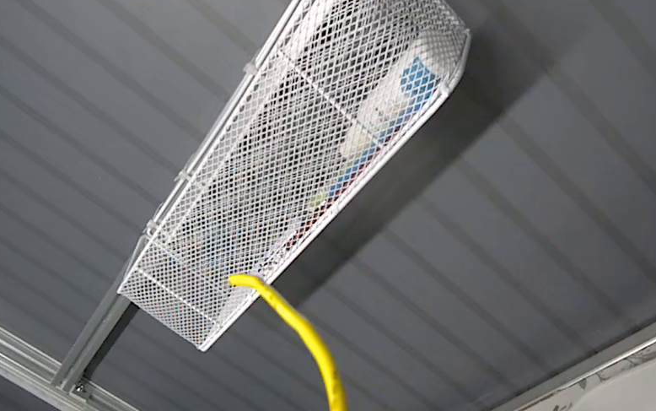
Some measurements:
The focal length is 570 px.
Of point column 483, row 295 and point column 490, row 138, the shallower in depth is point column 490, row 138.
Point column 467, row 112 lies at roughly 53.0cm from the camera.
In this image, the depth of point column 623, row 341 is roughly 59.5cm.
From where the picture was taken, point column 627, row 392 is about 47.0cm away.
From where the picture was taken, point column 375, row 179 is about 59.3cm away.
Point column 532, row 273 sits 60.1cm from the camera.
